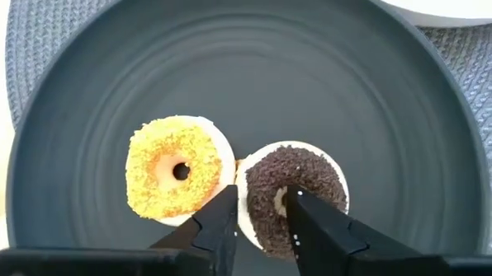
the chocolate mini donut at pixel (294, 168) z distance from camera ... 10 cm
jaw alignment to the black plate at pixel (63, 123) ... 8 cm left and 3 cm up
